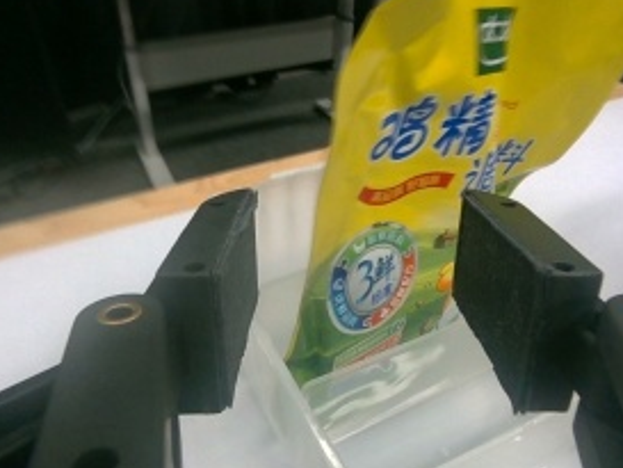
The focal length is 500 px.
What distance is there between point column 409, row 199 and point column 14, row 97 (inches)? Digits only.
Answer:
64.0
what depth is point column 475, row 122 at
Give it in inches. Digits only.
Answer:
6.2
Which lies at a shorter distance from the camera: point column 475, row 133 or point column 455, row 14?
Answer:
point column 455, row 14
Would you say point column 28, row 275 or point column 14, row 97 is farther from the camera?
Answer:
point column 14, row 97
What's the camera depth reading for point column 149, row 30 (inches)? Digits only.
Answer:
70.7
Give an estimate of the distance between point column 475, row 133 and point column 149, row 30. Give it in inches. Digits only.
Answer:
74.2
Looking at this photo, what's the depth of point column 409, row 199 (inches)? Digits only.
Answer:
6.5
